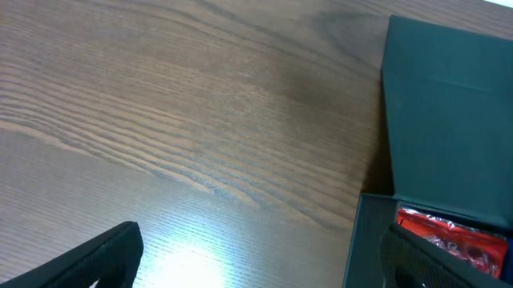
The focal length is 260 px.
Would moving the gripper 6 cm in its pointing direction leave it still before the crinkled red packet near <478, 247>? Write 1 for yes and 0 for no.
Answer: 1
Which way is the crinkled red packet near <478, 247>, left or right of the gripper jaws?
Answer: right
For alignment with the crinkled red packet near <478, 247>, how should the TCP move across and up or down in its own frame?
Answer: right by 23.6 cm, down by 14.9 cm
